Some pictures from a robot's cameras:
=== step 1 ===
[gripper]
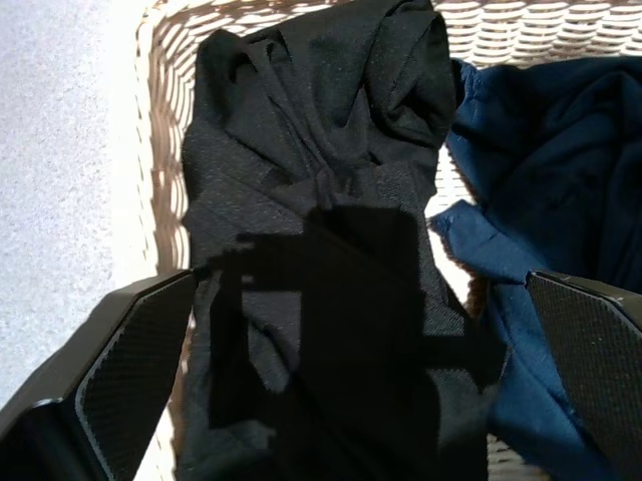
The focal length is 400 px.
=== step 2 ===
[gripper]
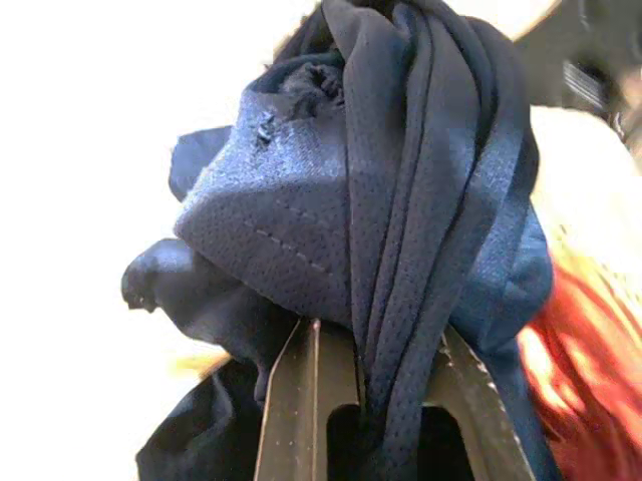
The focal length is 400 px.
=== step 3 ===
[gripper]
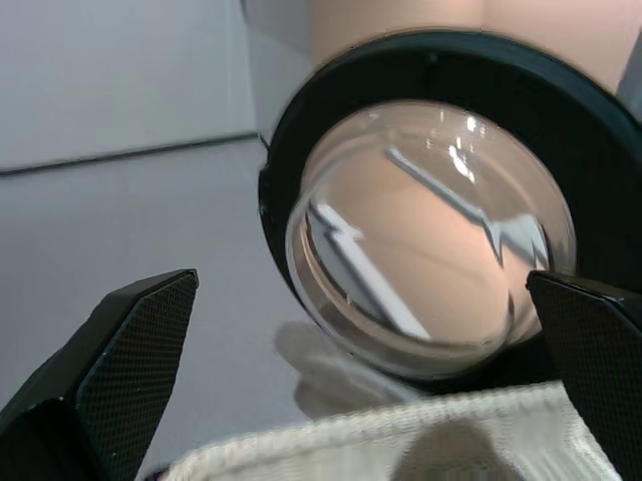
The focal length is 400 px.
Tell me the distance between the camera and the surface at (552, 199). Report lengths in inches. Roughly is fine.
about 12 inches

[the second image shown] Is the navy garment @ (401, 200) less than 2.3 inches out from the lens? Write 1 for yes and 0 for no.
0

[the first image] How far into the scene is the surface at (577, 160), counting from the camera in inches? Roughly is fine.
about 7 inches

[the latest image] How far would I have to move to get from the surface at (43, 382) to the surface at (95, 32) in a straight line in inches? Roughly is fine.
about 67 inches

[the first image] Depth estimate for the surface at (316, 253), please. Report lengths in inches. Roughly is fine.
about 6 inches

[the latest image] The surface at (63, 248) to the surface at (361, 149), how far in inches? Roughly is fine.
about 42 inches

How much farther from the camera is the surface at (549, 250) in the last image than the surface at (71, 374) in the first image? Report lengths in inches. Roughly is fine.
10 inches

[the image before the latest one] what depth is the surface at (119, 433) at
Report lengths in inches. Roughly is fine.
about 7 inches

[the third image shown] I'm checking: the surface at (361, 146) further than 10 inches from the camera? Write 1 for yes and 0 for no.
1

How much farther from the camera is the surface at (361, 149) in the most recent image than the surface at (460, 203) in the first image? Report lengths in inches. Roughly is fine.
6 inches

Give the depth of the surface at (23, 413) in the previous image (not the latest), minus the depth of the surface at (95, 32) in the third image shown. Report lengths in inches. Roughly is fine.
-48 inches

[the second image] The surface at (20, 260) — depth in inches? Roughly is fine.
about 7 inches

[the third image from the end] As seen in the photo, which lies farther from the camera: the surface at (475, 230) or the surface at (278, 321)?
the surface at (475, 230)

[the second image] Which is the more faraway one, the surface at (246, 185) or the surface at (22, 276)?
the surface at (22, 276)

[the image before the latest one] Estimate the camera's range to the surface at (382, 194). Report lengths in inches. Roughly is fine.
about 3 inches

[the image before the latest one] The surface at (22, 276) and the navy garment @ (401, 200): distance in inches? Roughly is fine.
about 7 inches

